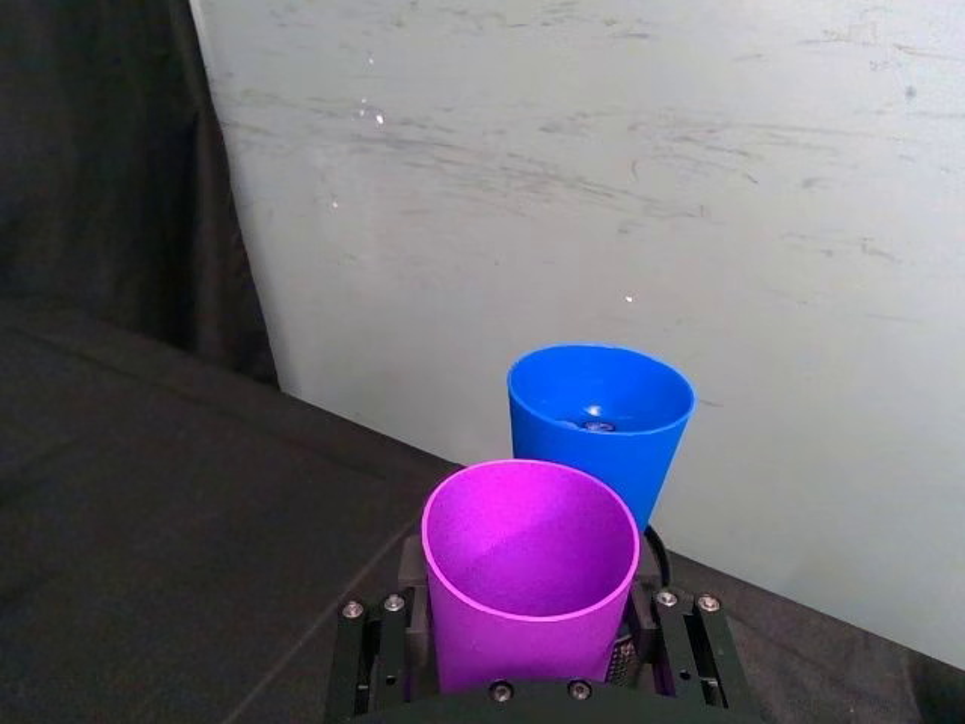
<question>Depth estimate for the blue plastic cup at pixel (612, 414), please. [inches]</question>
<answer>Approx. 9.2 inches</answer>
